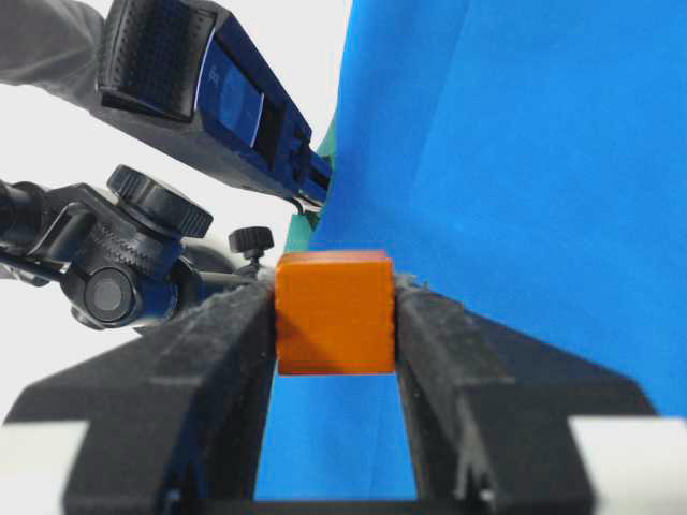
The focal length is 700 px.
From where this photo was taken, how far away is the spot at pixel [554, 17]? Around 15.3 in
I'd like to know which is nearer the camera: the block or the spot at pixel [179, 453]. The spot at pixel [179, 453]
